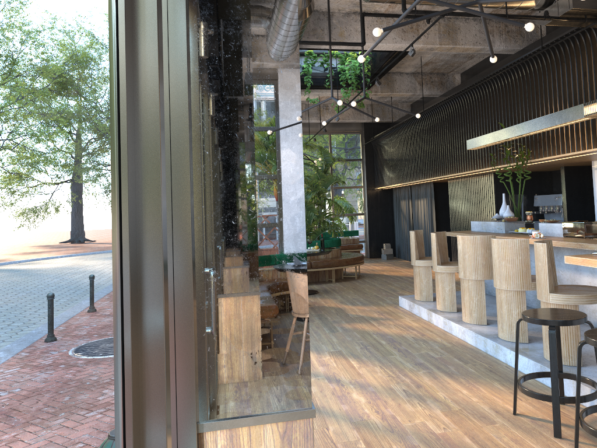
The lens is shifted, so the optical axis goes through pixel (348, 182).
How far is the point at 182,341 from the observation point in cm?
165

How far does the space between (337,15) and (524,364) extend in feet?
18.3

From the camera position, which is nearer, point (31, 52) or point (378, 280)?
point (31, 52)

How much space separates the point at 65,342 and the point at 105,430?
0.24m

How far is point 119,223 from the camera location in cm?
88

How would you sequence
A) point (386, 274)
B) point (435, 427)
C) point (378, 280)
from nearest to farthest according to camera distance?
point (435, 427)
point (378, 280)
point (386, 274)

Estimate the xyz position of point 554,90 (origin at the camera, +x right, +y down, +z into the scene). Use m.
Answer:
(2.74, -1.23, 6.87)

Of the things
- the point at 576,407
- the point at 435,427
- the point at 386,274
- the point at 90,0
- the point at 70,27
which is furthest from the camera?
the point at 386,274

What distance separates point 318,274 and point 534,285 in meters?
6.42

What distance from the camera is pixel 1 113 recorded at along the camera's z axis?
43cm

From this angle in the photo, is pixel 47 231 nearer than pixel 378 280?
Yes

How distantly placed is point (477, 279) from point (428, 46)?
4097 mm

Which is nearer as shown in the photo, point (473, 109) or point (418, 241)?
point (418, 241)

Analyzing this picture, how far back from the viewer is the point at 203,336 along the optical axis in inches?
67.9

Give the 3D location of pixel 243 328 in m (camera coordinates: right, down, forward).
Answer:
(-0.35, 0.49, 1.75)

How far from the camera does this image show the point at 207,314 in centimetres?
173

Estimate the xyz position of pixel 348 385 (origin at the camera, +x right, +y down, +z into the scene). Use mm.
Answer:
(7, 1686, 4307)

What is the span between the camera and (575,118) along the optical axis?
5535mm

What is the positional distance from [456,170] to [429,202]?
2.62m

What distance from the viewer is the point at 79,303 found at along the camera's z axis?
0.63m

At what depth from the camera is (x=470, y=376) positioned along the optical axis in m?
4.40

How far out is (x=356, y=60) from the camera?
34.0 ft

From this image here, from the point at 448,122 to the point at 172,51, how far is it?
8.93 metres
